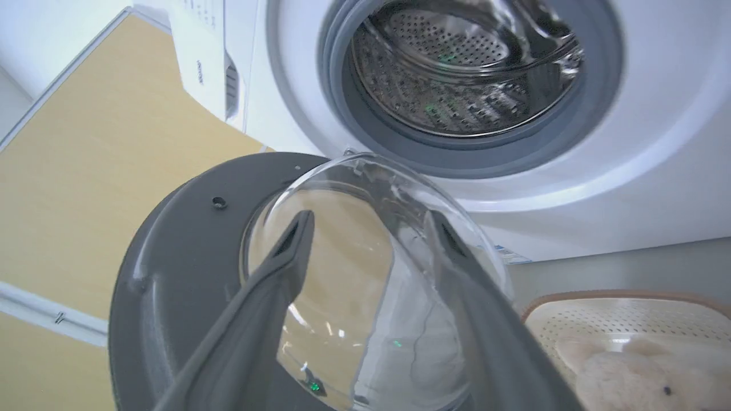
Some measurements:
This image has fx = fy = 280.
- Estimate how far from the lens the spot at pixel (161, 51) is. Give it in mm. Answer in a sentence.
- The depth of the spot at pixel (161, 51) is 1041 millimetres.
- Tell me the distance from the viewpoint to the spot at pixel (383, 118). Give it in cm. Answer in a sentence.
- The camera sees the spot at pixel (383, 118) at a depth of 48.5 centimetres.
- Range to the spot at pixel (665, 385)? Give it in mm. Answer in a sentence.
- The depth of the spot at pixel (665, 385) is 295 millimetres.
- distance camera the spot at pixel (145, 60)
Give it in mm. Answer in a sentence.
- The spot at pixel (145, 60) lies at roughly 1015 millimetres from the camera.
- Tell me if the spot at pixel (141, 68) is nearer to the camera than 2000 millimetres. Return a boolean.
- true
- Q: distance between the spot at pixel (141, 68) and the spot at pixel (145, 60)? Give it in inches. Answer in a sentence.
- The distance of the spot at pixel (141, 68) from the spot at pixel (145, 60) is about 1.4 inches.
